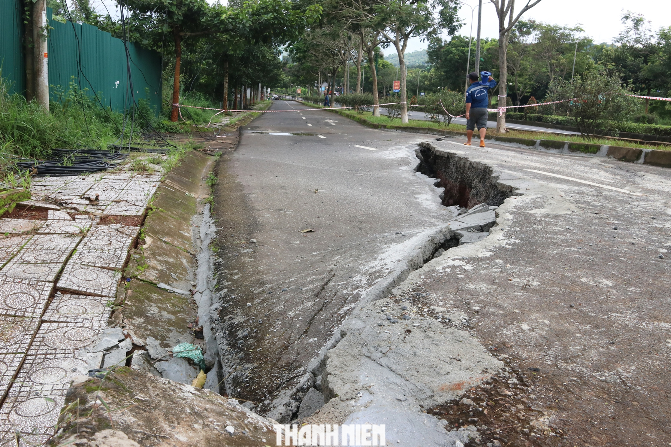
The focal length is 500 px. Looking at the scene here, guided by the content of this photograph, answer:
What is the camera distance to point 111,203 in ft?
14.8

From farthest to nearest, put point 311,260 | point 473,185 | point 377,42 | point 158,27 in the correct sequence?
point 377,42, point 158,27, point 473,185, point 311,260

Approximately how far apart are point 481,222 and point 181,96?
1592 centimetres

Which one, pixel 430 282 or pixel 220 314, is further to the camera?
pixel 220 314

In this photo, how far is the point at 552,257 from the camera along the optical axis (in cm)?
319

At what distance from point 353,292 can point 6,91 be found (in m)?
6.00

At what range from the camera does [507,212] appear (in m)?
4.26

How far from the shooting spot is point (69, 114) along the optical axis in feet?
25.5

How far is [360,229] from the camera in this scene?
4739 mm

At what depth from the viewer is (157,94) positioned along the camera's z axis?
1452 centimetres

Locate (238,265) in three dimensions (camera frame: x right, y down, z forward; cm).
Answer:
(-76, 33, 391)

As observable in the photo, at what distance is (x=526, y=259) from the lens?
10.2 ft

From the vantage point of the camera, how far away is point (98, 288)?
292 centimetres

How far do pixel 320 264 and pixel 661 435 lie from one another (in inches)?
94.2

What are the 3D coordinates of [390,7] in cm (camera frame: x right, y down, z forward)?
(186, -734, 1701)

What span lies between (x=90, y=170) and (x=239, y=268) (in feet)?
9.84

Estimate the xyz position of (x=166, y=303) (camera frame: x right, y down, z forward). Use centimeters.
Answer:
(-109, 52, 325)

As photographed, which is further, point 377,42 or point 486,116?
point 377,42

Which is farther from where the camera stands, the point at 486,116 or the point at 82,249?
the point at 486,116

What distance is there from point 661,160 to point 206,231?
306 inches

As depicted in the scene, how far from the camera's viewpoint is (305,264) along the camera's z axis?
12.4 feet

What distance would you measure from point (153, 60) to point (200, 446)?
49.2 feet

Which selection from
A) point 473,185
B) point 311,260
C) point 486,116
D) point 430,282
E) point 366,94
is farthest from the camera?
point 366,94
